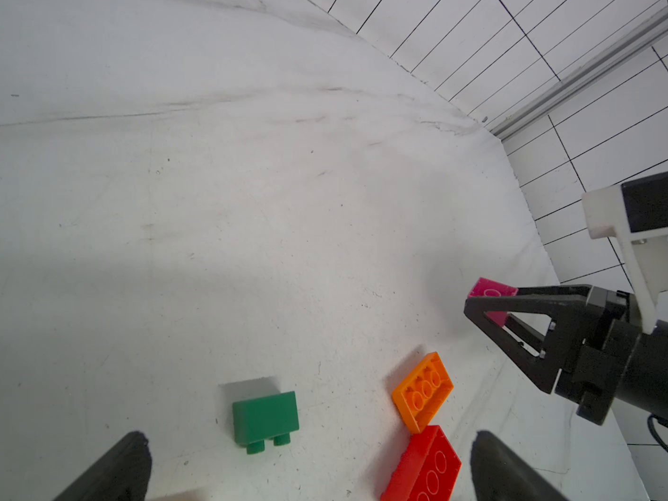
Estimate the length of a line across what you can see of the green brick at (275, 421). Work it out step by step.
Real size ≈ 3.4 cm
Opposite edges: (234, 429), (298, 417)
Size in pixels = sqrt((298 - 234)^2 + (429 - 417)^2) = 65 px
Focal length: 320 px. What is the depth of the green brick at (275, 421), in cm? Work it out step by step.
Depth = focal length * real size / size in pixels = 320 * 3.4 / 65 = 16.7 cm
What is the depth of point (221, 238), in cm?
20.2
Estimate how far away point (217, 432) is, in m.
0.162
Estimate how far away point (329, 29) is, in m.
0.400
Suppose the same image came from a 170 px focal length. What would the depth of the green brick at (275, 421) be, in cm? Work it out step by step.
Depth = focal length * real size / size in pixels = 170 * 3.4 / 65 = 8.9 cm
